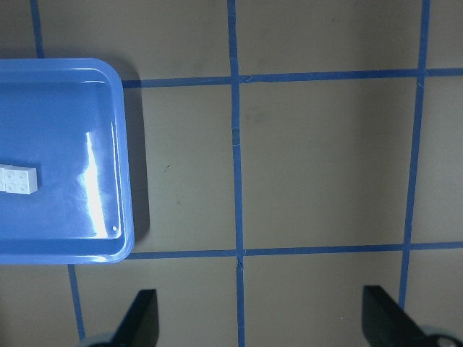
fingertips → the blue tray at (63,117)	38.8 cm
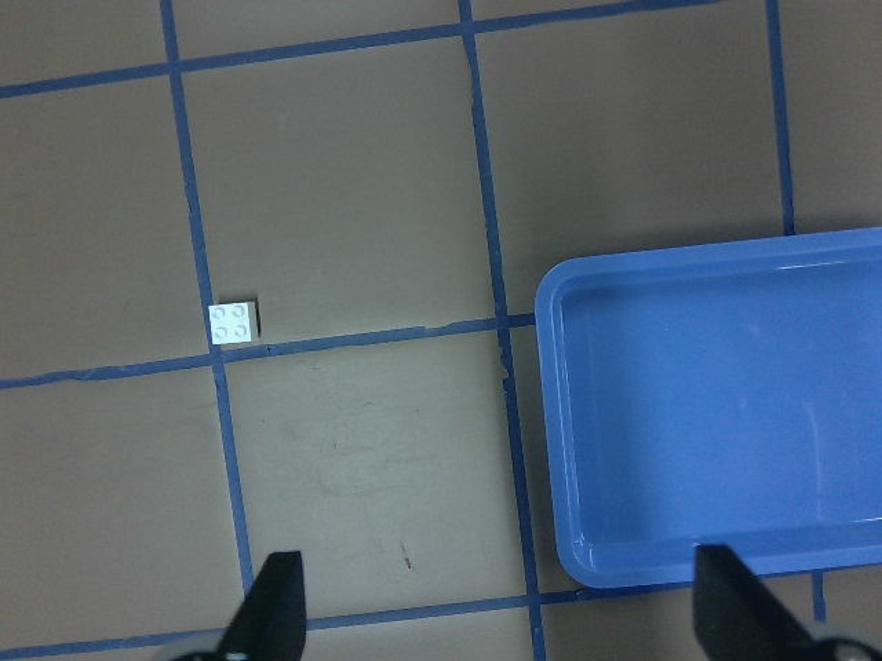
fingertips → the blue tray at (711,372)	42.3 cm
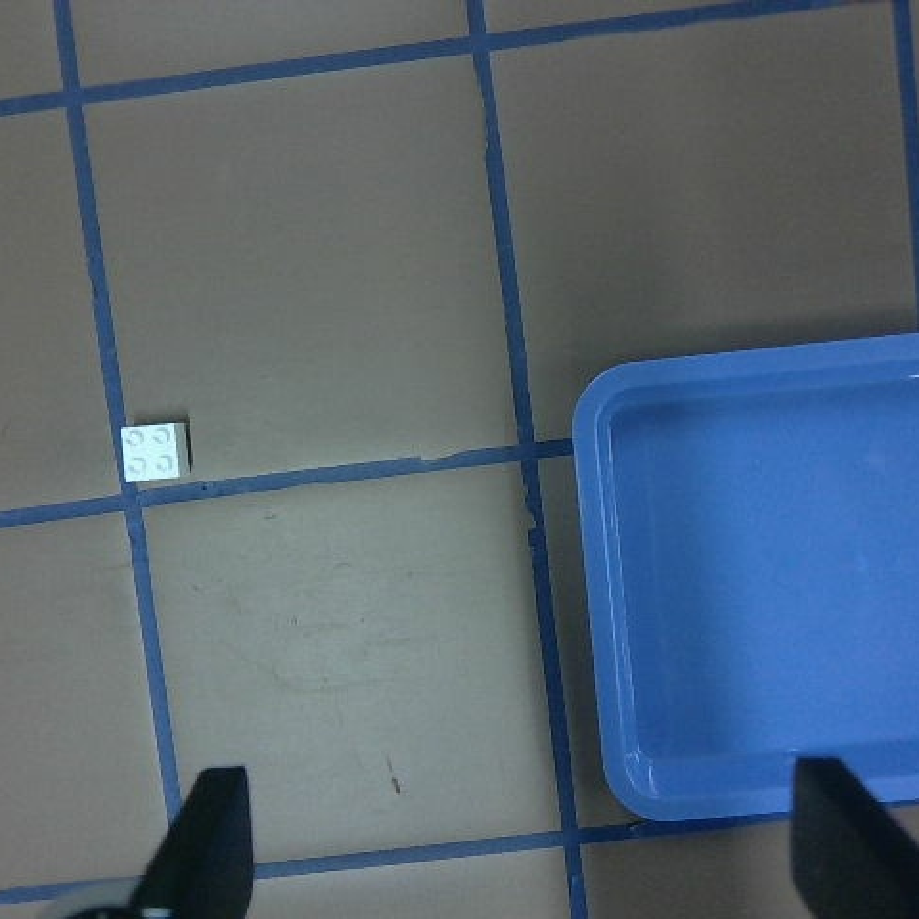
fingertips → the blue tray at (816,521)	42.3 cm
